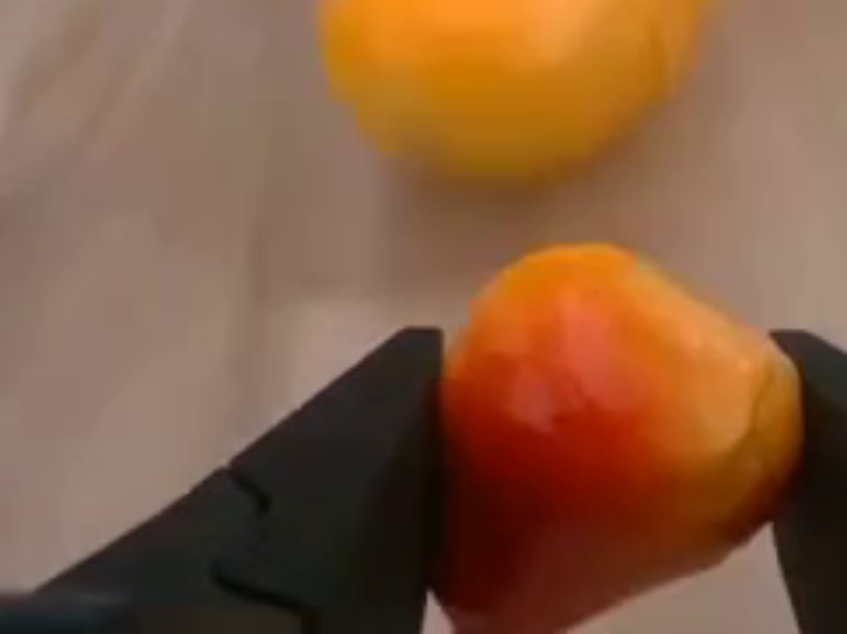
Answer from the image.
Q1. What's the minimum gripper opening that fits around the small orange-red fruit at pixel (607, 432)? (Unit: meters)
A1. I'd put it at 0.028 meters.

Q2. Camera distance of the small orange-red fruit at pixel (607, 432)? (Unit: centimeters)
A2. The camera is 8.3 centimeters from the small orange-red fruit at pixel (607, 432).

